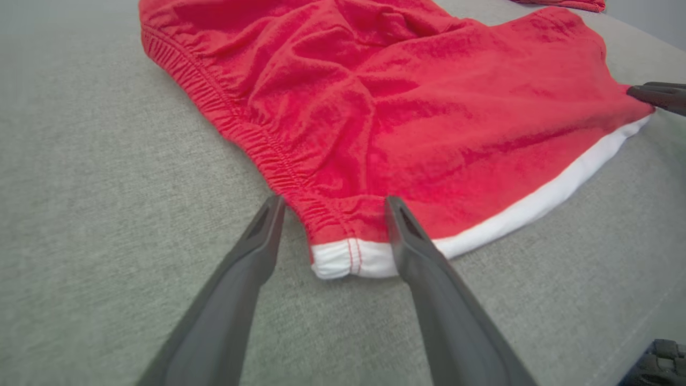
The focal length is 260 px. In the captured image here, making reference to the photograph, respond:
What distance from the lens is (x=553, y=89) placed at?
185 mm

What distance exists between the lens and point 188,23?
0.162 metres

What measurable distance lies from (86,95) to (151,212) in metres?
0.112

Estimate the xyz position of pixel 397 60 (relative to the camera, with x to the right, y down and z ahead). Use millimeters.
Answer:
(39, -90, 187)

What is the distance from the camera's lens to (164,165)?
136 mm

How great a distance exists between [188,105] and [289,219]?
4.03 inches

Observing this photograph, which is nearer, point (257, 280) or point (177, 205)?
point (257, 280)

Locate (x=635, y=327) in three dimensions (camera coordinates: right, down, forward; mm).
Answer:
(133, 64, 112)

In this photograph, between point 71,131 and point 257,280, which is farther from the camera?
point 71,131

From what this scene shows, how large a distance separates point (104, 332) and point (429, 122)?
179 millimetres

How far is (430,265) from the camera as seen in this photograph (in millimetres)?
74

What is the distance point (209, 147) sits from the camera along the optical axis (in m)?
0.145

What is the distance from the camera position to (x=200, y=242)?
0.381 feet

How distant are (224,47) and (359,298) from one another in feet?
0.534

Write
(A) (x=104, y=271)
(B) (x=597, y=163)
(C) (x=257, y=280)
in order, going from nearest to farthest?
1. (C) (x=257, y=280)
2. (A) (x=104, y=271)
3. (B) (x=597, y=163)

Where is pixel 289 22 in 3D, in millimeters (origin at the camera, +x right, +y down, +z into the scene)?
(-33, -101, 160)

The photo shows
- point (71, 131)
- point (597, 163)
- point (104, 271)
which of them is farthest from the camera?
point (597, 163)

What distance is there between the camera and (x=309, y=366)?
9.7cm

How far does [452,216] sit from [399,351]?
0.214 ft

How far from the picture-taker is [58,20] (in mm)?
243

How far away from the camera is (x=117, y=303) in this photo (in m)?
0.101

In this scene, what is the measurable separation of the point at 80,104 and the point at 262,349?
0.605 feet
